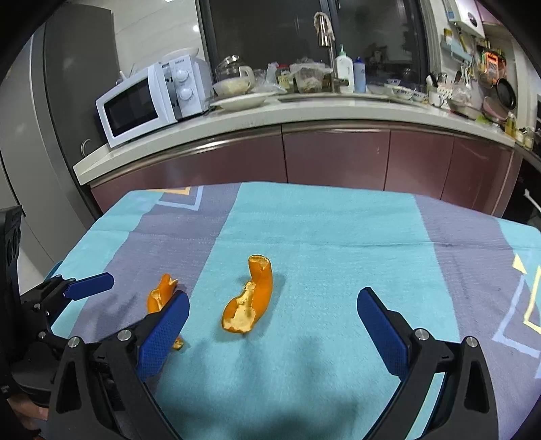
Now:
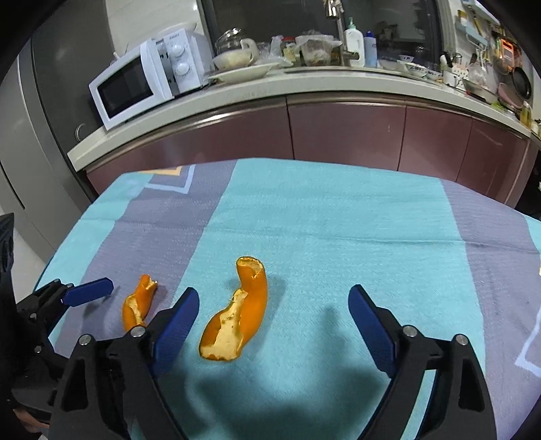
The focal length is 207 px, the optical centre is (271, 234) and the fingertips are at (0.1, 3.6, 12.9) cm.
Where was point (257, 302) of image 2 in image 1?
[266, 288]
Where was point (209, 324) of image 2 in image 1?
[228, 306]
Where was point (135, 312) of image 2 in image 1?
[158, 303]
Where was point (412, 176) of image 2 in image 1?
[390, 194]
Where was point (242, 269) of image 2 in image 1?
[252, 265]
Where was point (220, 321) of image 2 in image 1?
[237, 303]
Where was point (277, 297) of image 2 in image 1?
[279, 288]
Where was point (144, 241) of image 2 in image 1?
[160, 249]
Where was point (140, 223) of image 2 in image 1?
[156, 234]
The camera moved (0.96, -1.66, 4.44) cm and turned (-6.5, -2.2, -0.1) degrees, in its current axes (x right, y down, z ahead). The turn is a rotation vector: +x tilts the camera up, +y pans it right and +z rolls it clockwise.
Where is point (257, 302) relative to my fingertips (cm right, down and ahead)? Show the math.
Match in image 1: (266, 288)
Lens distortion: small
With the camera's turn undone = (266, 288) rotated by (6.5, 2.2, 0.1) degrees = (274, 264)
Parallax in y = 264 - 302 = -38 px
Pixels from centre = 264 - 234 = 30 px
Depth = (focal length · move down - pixels from centre · move ahead) / parallax = (207 · (-1.66) - 30 · 4.44) / (-38) = (-343.62 - 133.2) / (-38) = -476.82 / (-38) = 12.5 cm
Right of the camera ≈ -0.9 cm
Down from the camera ≈ 4.3 cm
From the fingertips = (right, down, depth) - fingertips = (-0.9, 4.3, 12.5) - (0.1, 3.6, 12.9) = (-1.0, 0.7, -0.4) cm
Would closing now pinch that exact spot? yes
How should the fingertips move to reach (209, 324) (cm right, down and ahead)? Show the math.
Match in image 1: (228, 306)
Lens distortion: too large to triangulate
Depth ≈ 11.0 cm
Right of the camera ≈ -3.7 cm
Down from the camera ≈ 5.3 cm
From the fingertips = (right, down, depth) - fingertips = (-3.7, 5.3, 11.0) - (0.1, 3.6, 12.9) = (-3.8, 1.7, -1.9) cm
Would closing now pinch that exact spot? maybe
